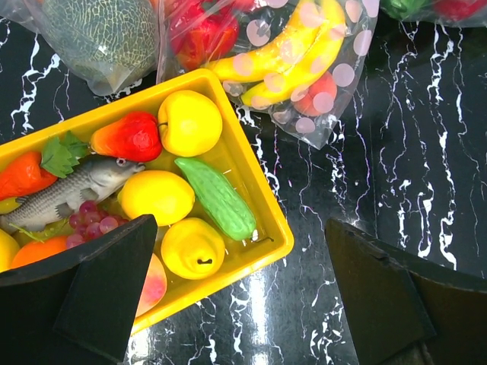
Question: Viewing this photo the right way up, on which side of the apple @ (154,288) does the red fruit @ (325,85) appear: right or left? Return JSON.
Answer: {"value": "right"}

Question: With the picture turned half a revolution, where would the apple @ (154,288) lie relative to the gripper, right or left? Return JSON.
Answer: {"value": "right"}

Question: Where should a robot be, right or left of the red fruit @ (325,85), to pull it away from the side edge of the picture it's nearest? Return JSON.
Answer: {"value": "left"}

